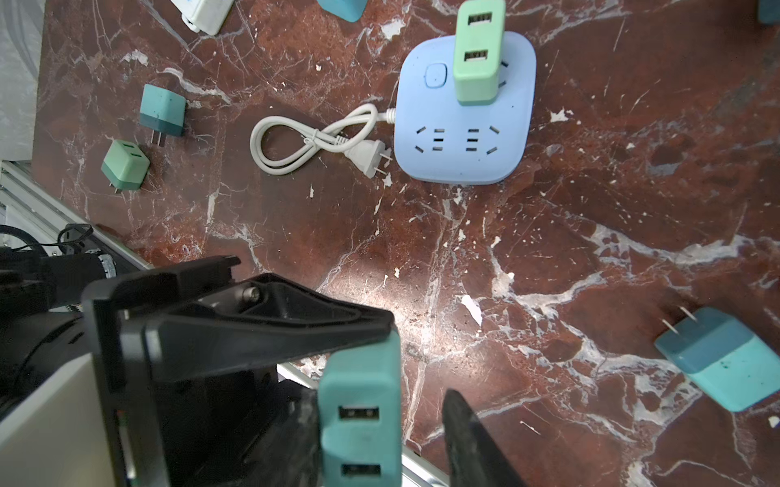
Which half of the picture would contain the teal plug at 163,105, left or right, after a flip that keeps the top and bottom edges where they are?
a: right
b: left
a: right
Along the image's horizontal, which way should someone push the light green plug at 472,85 to move it toward the teal plug at 163,105, right or left?
a: right
b: left
b: left
